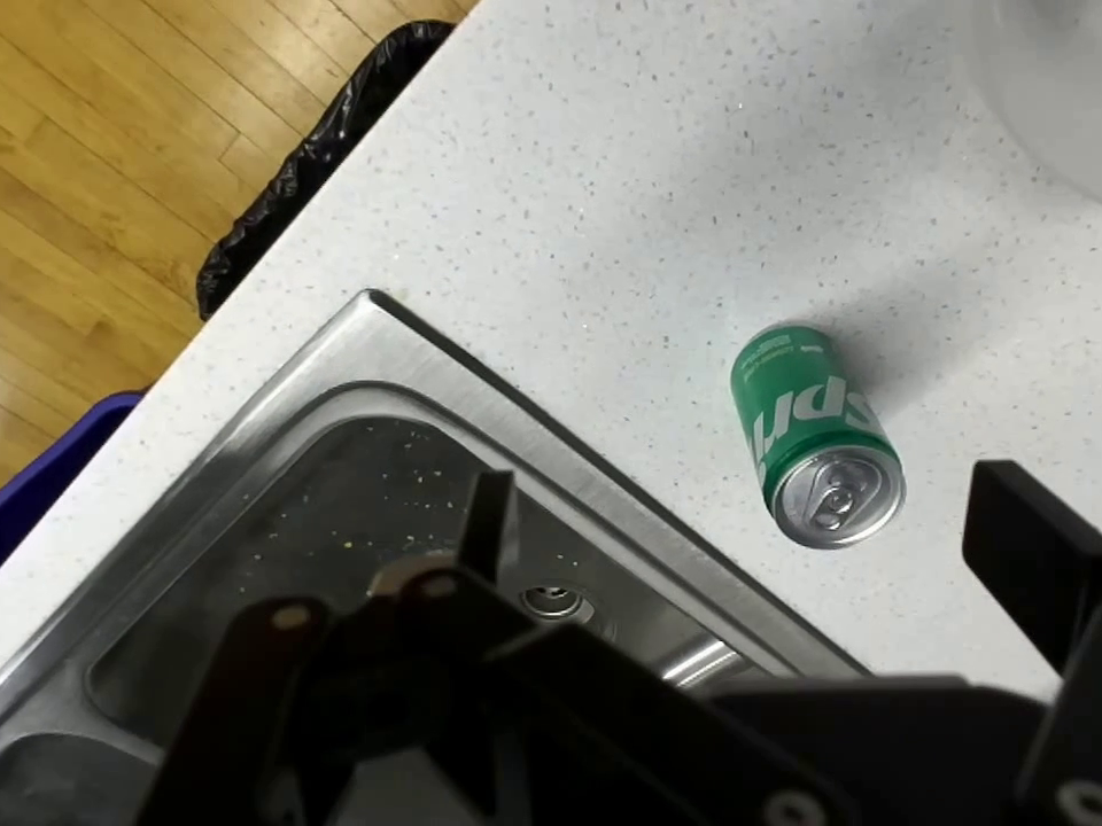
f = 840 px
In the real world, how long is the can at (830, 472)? It comes to about 10.8 cm.
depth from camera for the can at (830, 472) The camera is 34.7 cm from the can at (830, 472).
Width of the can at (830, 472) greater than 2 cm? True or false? True
